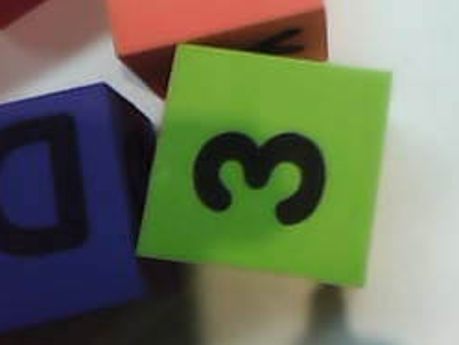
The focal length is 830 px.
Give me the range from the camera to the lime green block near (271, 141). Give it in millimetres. The camera is 191 millimetres from the lime green block near (271, 141).
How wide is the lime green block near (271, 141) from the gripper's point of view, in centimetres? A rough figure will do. Around 5 centimetres across.
